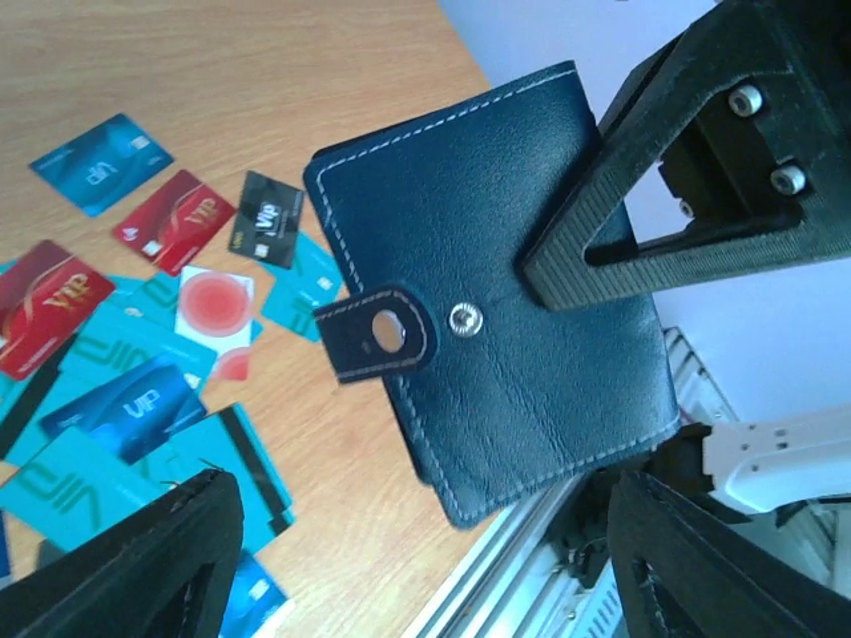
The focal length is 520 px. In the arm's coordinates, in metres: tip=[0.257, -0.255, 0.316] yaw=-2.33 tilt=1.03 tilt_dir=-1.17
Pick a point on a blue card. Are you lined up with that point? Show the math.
Blue card: pixel (306, 286)
Spot straight below the gripper: (156, 541)
Gap right in the picture ≈ 0.074 m
Gap up in the picture ≈ 0.205 m
Picture right, in the arm's axes = (cos(yaw), sin(yaw)) = (cos(-2.33), sin(-2.33)) = (-0.688, -0.725)
Picture up, in the arm's axes = (-sin(yaw), cos(yaw)) = (0.725, -0.688)
Move = gap right · picture right + gap up · picture up = 0.074 · (-0.688, -0.725) + 0.205 · (0.725, -0.688) = (0.098, -0.195) m
New position = tip + move = (0.257, -0.255) + (0.098, -0.195) = (0.355, -0.450) m
Length of the move = √(0.098² + (-0.195)²) = 0.218 m
Lined up (within 0.02 m)? 0.218 ≥ 0.02, so no
